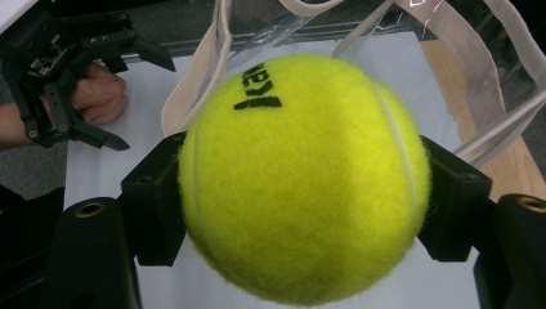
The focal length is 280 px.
**Question:** Would you say the tennis ball at <303, 180> lies more than 0.14 meters from where the camera is? Answer yes or no. Don't guess: give "skip" if it isn't shown.
**Answer:** No

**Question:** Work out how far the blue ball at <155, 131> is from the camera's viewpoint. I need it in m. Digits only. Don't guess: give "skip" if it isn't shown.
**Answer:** skip

**Question:** At what distance from the camera does the spot at <151, 274> appear, in m? Digits only.
**Answer:** 0.302

